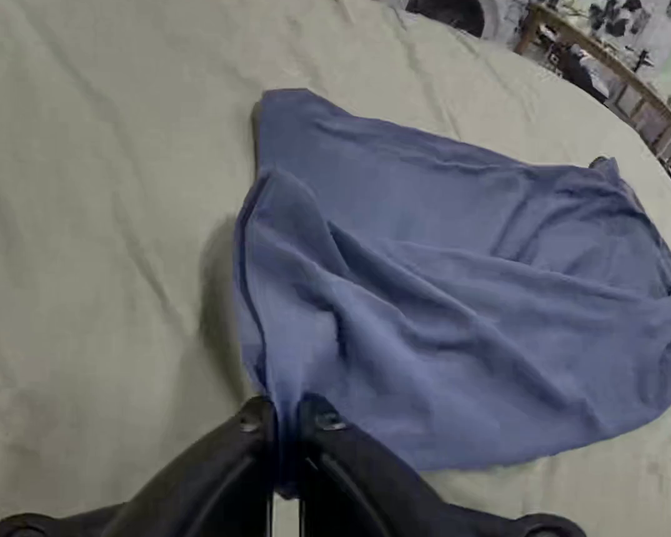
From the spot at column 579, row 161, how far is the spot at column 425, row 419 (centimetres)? 54.4
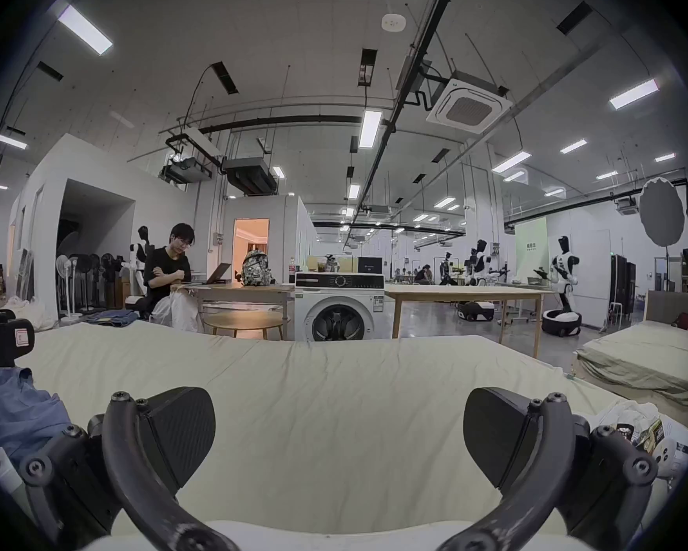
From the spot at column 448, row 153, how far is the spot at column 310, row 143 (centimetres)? 493.9
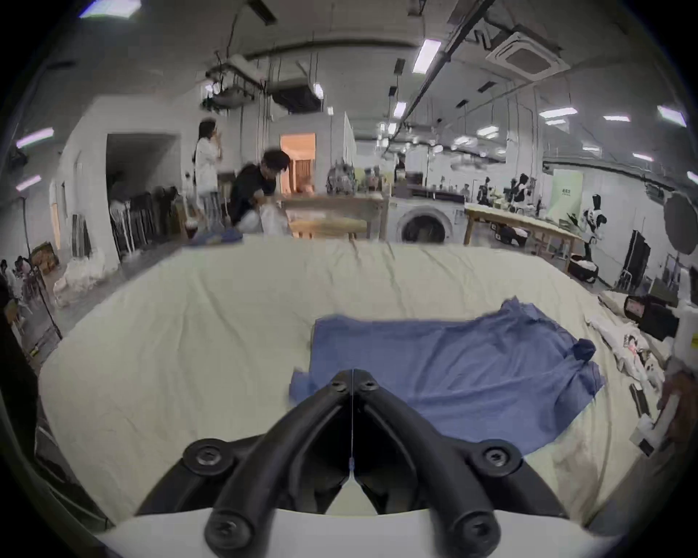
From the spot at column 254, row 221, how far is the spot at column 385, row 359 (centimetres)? 155.6
